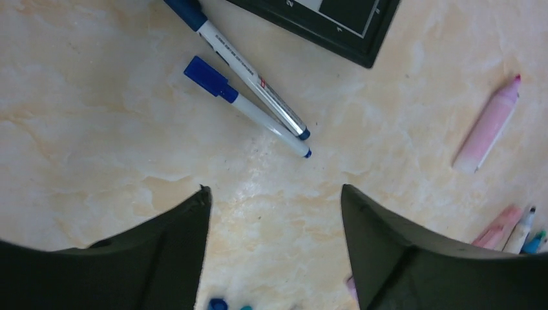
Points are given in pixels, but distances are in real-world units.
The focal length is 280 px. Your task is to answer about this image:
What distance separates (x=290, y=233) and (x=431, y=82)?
17.6 centimetres

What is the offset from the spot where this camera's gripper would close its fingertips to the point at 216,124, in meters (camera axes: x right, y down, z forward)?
(-0.042, -0.039, 0.037)

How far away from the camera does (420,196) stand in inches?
11.00

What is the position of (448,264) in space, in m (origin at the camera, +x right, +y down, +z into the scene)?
(0.036, 0.023, 0.058)

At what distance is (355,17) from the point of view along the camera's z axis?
0.17 meters

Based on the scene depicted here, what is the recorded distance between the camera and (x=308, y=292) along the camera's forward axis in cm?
27.2

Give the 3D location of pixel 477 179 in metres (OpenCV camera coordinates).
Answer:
(0.217, 0.027, 0.302)

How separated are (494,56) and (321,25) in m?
0.19

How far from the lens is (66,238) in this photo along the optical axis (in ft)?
0.58

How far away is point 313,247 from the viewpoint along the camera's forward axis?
0.25 meters

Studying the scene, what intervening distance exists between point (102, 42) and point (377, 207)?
0.16 metres

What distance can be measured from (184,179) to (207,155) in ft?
0.07

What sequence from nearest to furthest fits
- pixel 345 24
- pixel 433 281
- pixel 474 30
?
pixel 433 281, pixel 345 24, pixel 474 30

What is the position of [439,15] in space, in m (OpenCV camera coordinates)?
(0.125, -0.109, 0.216)

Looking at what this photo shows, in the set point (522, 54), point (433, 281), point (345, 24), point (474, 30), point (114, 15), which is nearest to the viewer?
point (433, 281)

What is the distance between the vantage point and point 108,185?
17.6 centimetres

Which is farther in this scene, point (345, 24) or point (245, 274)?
point (245, 274)

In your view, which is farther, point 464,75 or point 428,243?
point 464,75

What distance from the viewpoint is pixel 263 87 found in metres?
0.18

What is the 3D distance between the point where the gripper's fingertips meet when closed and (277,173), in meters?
0.07

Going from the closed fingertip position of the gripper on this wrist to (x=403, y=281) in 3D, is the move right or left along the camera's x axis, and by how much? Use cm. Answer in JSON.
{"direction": "right", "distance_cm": 3.5}

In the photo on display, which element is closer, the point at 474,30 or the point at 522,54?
the point at 474,30

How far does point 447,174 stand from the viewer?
0.28 m

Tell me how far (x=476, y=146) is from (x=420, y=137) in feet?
0.21

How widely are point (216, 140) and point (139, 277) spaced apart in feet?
0.42

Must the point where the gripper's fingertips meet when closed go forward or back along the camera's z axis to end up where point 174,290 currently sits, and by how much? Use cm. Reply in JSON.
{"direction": "back", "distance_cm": 5.8}

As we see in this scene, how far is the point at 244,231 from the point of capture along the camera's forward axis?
0.22 m
